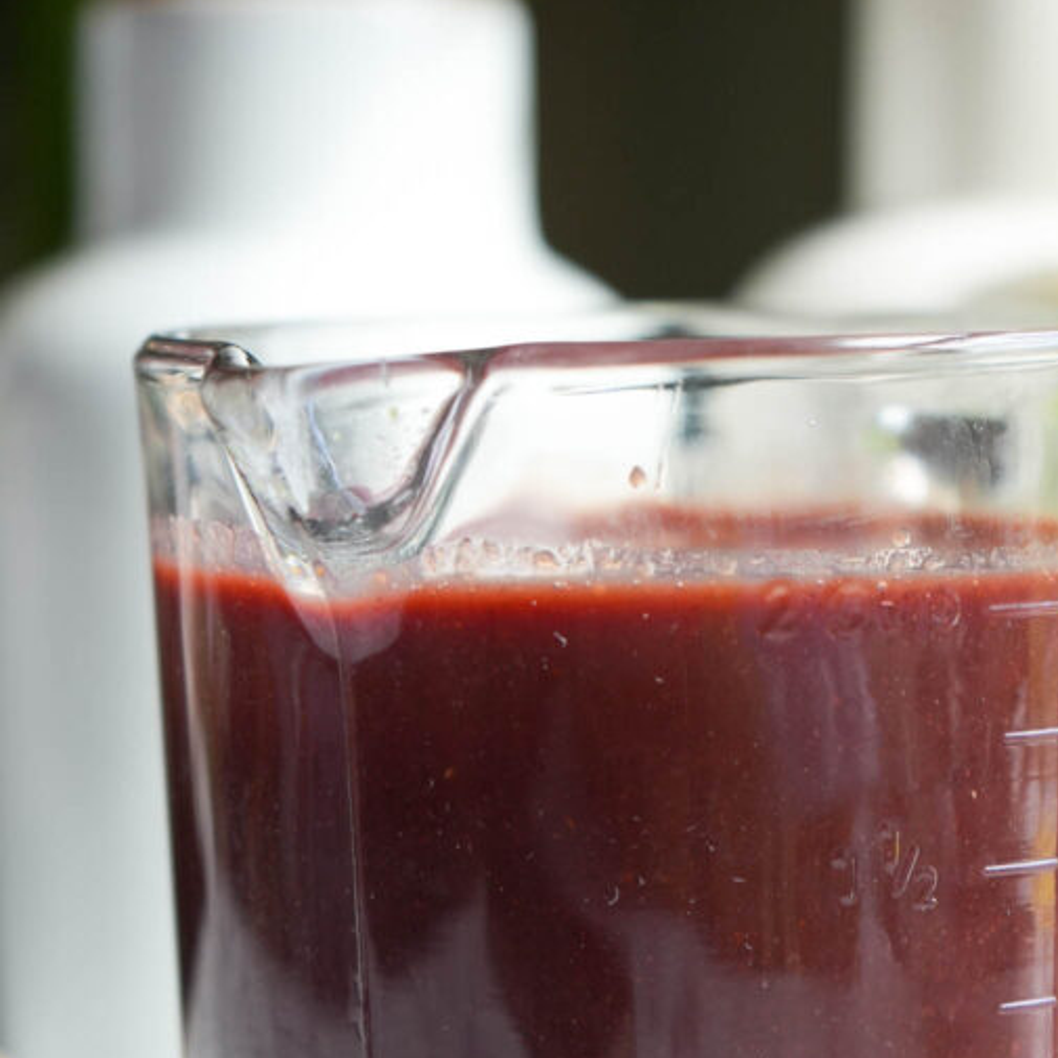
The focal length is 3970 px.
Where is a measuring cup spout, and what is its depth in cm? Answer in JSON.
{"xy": [342, 451], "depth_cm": 33.2}
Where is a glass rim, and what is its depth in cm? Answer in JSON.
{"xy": [684, 346], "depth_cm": 32.0}
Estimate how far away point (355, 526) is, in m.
0.329
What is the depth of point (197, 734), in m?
0.351
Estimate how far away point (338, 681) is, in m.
0.331
